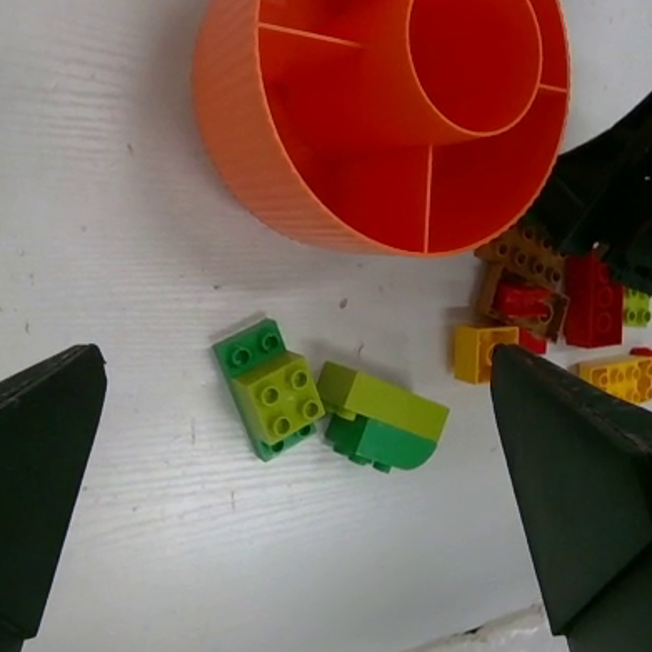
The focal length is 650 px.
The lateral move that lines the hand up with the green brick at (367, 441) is 3.1cm right.
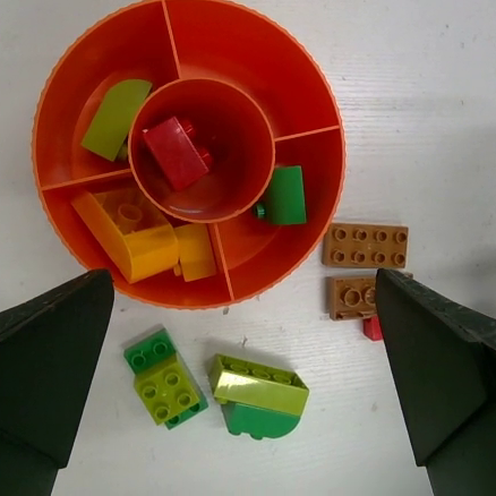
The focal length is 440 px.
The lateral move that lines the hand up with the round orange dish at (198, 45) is 2.7cm left.
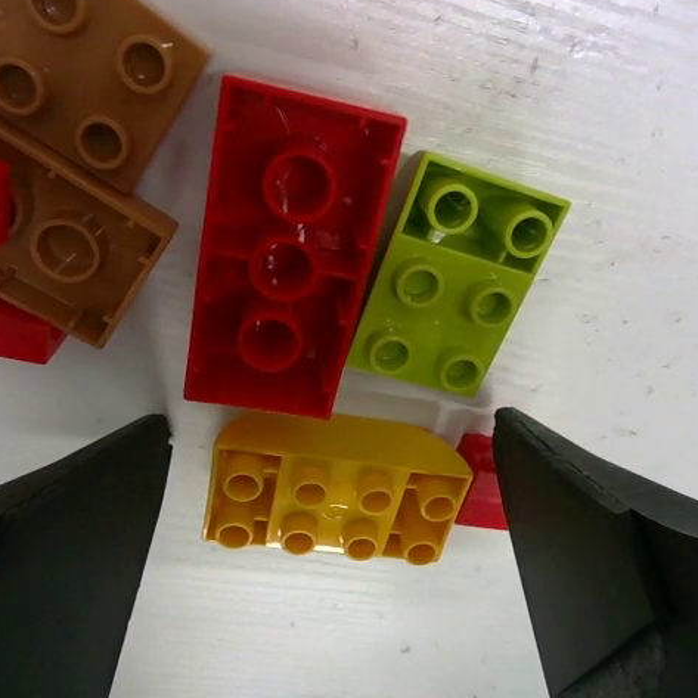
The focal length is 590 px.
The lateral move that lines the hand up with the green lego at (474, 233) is 3.0cm right.
